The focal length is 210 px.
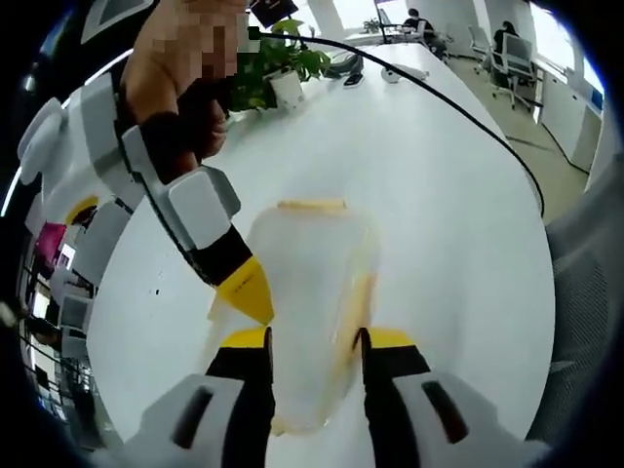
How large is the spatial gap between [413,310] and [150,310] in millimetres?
436

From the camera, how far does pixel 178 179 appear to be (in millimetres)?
69

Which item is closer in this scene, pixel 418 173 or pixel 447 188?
pixel 447 188

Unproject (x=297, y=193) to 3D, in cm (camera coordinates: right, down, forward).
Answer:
(-2.7, -5.9, 30.0)

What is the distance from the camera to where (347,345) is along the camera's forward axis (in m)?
0.17

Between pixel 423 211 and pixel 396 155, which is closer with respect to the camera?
pixel 423 211

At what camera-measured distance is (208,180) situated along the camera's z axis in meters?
0.08

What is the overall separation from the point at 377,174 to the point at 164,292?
1.352ft

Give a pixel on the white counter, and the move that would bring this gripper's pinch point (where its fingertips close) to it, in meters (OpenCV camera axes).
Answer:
(439, 195), offset (0.154, -0.097, 0.094)

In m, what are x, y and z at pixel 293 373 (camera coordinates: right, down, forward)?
(-0.021, 0.137, 0.167)

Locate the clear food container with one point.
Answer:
(312,292)

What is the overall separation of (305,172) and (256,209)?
0.321 feet

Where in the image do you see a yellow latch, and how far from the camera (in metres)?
(310, 205), 0.278 metres

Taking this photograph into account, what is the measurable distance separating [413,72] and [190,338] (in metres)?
0.79

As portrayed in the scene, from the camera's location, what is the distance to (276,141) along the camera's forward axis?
0.42m

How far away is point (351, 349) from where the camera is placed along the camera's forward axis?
166mm

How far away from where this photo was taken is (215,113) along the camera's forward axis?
0.11 meters

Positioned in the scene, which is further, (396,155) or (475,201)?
(396,155)

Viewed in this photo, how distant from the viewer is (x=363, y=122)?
1.166 ft

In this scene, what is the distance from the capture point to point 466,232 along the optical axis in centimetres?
18.3
